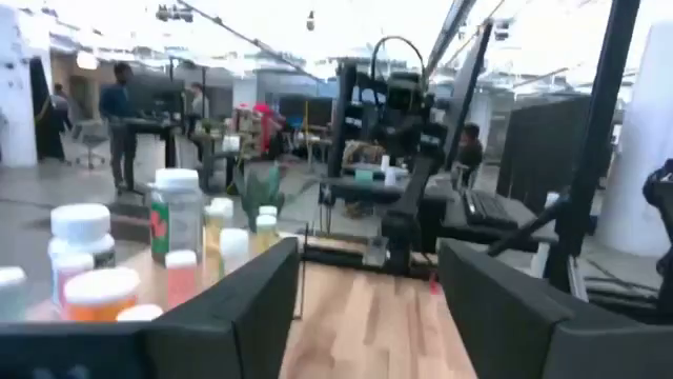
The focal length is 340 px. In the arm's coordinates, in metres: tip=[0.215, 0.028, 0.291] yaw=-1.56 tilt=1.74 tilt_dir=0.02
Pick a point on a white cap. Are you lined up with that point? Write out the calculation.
White cap: at (103, 285)
Spot straight below the gripper: below the image
Error right in the image ≈ -0.198 m
Error up in the image ≈ 0.158 m
Image right, in the arm's axes = (cos(yaw), sin(yaw)) = (cos(-1.56), sin(-1.56)) = (0.011, -1.000)
Image up, in the arm's axes = (-sin(yaw), cos(yaw)) = (1.000, 0.011)
Move = error right × image right + error up × image up = -0.198 × (0.011, -1.000) + 0.158 × (1.000, 0.011) = (0.156, 0.200) m
Target = tip + move = (0.215, 0.028) + (0.156, 0.200) = (0.371, 0.228) m
Distance to move = √(0.156² + 0.200²) = 0.254 m
Lined up (within 0.02 m)? 0.254 ≥ 0.02, so no
